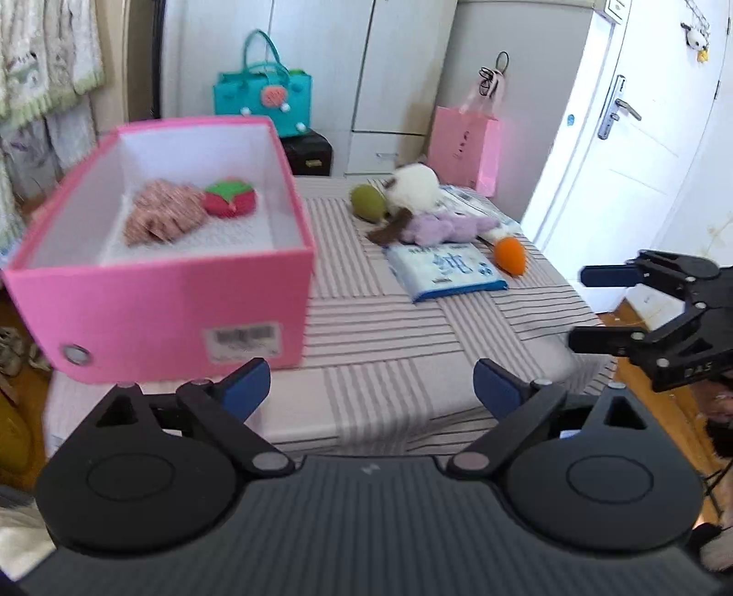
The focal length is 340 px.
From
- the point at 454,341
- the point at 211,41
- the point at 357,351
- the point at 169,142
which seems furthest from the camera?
the point at 211,41

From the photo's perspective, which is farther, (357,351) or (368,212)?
(368,212)

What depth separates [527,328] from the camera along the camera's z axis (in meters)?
0.337

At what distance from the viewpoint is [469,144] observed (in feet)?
3.359

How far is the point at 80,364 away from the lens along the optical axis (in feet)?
0.562

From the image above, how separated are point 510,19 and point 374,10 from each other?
0.474 meters

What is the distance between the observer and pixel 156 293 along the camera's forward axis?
0.160m

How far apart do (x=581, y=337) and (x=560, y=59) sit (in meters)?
0.919

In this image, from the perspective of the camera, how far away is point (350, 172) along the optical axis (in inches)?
53.80

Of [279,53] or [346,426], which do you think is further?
[279,53]

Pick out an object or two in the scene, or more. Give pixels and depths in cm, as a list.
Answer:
- floral scrunchie (160, 218): 30.2 cm
- pink box (151, 303): 16.3 cm
- strawberry plush (229, 199): 36.3 cm

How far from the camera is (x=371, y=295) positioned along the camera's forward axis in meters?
0.332

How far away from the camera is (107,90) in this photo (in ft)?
2.609

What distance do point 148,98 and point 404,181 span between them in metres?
1.254

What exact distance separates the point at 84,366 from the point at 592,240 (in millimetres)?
1413

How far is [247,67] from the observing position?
91.0cm

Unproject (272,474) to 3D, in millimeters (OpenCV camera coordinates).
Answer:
(-18, 35, 54)

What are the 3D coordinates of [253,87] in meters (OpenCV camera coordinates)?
(-0.331, -0.557, 0.823)
